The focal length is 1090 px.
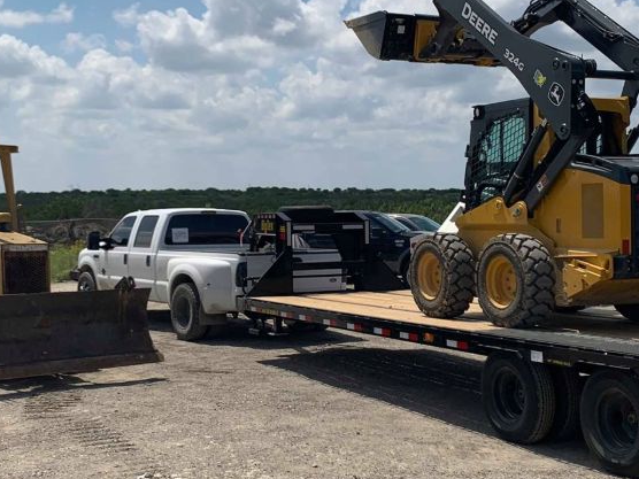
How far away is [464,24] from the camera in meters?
10.5

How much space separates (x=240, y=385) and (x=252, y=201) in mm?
65057

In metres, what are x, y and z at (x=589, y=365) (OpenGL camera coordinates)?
(1.94, -0.91, -7.86)

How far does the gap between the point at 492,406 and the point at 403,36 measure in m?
4.34

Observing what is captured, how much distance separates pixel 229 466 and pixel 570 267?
11.3 ft

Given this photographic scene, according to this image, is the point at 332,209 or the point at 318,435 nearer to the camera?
the point at 318,435

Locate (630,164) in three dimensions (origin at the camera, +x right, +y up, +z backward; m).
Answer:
(2.62, 0.63, -9.17)

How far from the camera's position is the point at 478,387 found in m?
11.1

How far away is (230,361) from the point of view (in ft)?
41.6

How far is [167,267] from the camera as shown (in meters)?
14.7

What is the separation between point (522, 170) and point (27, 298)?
506 centimetres

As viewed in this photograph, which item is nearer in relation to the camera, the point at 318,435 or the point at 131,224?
the point at 318,435

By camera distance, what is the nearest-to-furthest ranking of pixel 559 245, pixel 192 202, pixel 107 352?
pixel 559 245 → pixel 107 352 → pixel 192 202

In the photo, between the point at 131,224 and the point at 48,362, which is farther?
the point at 131,224

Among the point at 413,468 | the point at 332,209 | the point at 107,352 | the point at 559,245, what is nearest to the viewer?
the point at 413,468

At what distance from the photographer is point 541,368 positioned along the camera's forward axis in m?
8.33

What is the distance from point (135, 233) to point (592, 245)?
8181 mm

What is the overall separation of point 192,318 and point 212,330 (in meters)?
0.32

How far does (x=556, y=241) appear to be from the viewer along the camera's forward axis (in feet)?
31.1

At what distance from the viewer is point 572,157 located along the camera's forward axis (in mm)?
9295

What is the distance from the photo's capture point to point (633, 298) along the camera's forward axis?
369 inches

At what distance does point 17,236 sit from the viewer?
1195cm

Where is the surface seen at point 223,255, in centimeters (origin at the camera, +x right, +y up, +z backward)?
(-123, -21, -1397)
